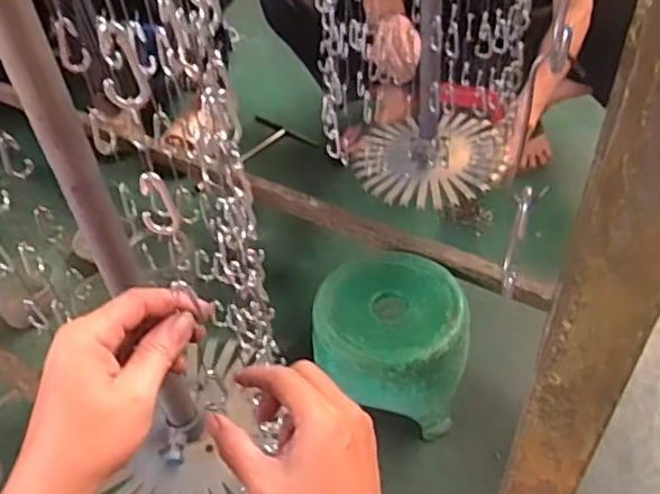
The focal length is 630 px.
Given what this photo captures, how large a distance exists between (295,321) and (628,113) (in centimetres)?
93.7

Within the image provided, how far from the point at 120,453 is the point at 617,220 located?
0.829ft

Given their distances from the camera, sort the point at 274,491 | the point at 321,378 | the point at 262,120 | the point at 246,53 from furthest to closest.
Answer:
the point at 246,53
the point at 262,120
the point at 321,378
the point at 274,491

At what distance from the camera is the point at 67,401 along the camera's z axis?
309mm

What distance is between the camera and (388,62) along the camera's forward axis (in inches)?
36.83

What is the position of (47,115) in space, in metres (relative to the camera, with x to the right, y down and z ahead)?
(-0.153, -0.071, 0.342)

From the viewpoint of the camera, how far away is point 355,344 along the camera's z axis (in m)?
0.82

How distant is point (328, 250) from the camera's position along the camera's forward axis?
1168mm

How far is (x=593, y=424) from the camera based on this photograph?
0.23 m

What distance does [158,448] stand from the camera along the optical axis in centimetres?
57.2

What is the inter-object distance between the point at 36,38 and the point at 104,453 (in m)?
0.21

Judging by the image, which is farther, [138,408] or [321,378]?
[321,378]

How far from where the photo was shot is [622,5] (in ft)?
3.59

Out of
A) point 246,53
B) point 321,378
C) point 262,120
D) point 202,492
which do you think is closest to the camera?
point 321,378

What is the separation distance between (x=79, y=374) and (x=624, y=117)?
27.1 cm

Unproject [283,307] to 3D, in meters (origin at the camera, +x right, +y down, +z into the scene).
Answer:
(-0.081, 0.104, 1.094)

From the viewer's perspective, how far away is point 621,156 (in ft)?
0.52

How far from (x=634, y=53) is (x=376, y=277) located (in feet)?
2.55

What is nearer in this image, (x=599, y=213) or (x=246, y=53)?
(x=599, y=213)

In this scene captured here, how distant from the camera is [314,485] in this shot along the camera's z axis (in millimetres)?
352

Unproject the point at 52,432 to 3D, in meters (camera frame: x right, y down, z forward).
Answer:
(-0.134, 0.090, 0.304)

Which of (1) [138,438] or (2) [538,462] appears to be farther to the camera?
(1) [138,438]
